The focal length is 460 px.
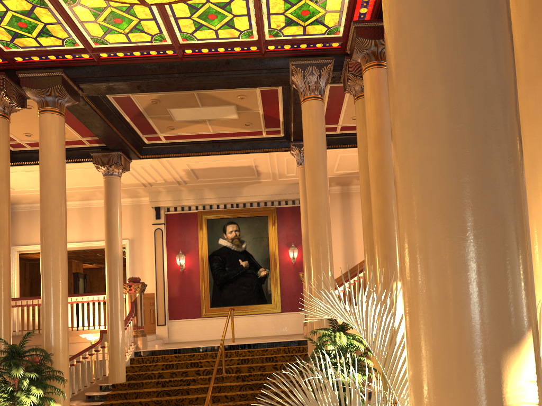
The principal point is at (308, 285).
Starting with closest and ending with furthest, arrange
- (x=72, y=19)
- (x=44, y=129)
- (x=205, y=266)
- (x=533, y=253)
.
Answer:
(x=533, y=253), (x=72, y=19), (x=44, y=129), (x=205, y=266)

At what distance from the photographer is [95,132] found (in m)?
8.91

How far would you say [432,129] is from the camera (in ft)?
3.87

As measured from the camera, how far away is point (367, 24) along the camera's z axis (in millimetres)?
6027

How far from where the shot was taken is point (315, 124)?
691 cm

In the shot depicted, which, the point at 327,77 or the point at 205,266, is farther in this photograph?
the point at 205,266

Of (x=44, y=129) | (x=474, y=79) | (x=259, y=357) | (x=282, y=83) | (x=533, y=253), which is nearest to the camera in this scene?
(x=474, y=79)

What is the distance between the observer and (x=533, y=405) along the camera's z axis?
1.13m

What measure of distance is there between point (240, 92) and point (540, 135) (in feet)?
23.7

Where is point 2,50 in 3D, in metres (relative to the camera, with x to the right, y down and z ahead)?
(-4.41, -3.37, 6.60)

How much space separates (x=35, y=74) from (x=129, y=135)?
297 centimetres

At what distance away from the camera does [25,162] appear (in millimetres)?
10360

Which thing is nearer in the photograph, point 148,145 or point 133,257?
point 148,145

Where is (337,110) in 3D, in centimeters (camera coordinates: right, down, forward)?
(56, -354, 933)

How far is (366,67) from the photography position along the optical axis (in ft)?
20.4

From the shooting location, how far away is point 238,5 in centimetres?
599

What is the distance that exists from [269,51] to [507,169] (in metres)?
6.87

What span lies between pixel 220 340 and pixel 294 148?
6460 millimetres

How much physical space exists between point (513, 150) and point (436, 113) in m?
0.22

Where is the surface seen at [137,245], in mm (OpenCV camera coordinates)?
(-5551, -1287, 15034)

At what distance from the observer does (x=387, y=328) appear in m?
1.68

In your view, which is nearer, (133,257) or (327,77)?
(327,77)

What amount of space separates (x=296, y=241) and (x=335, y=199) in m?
1.99
